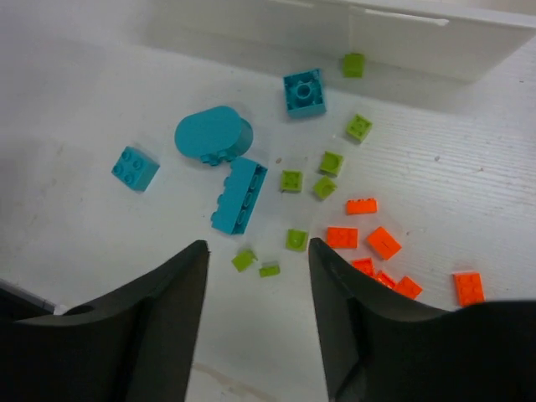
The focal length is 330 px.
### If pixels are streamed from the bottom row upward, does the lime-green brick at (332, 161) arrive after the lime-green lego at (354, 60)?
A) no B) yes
A

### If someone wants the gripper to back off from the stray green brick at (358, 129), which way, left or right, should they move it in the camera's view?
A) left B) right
A

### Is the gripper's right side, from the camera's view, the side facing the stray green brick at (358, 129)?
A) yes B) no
A

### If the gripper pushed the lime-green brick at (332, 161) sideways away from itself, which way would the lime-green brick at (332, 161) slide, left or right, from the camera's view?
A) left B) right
B

